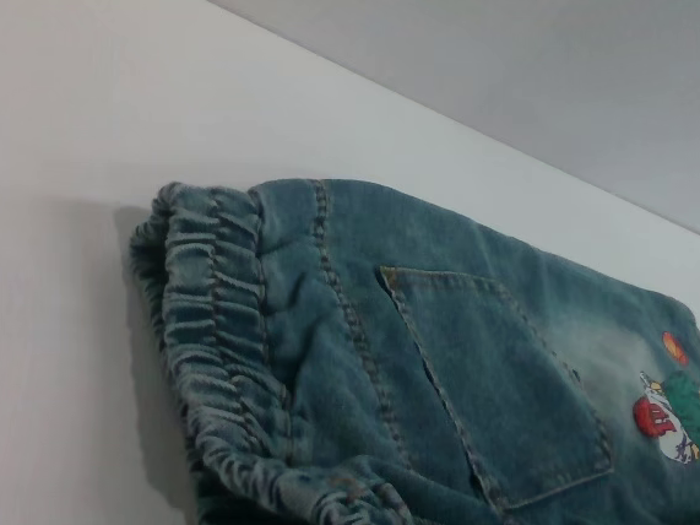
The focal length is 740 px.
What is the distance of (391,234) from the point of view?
37.0cm

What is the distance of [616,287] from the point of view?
536mm

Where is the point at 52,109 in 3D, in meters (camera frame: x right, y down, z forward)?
(-0.114, -0.058, 0.287)

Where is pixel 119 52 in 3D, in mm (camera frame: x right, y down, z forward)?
(-102, -93, 332)

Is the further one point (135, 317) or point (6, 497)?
point (135, 317)

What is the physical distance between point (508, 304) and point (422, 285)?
2.84 inches

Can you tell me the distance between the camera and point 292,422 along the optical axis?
0.249 metres

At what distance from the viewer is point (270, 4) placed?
405mm

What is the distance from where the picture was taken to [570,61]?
0.493 meters

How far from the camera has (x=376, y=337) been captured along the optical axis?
12.47 inches

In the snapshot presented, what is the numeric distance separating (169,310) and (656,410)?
12.94 inches

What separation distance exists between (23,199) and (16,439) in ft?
0.285

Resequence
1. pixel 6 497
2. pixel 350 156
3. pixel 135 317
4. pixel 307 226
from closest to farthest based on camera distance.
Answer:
pixel 6 497 < pixel 135 317 < pixel 307 226 < pixel 350 156

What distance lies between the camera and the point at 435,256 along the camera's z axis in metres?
0.389

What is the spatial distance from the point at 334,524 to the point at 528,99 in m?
0.393

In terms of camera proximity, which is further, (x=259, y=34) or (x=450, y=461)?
(x=259, y=34)

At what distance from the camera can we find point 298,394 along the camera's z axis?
0.843 ft

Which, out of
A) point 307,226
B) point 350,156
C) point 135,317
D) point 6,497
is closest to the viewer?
point 6,497

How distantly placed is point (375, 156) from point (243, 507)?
0.251 meters

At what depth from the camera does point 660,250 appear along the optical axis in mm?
681

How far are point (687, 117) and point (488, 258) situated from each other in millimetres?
266

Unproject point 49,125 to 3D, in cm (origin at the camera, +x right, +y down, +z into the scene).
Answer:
(-11.2, -5.1, 28.1)

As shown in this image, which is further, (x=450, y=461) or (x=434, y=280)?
(x=434, y=280)
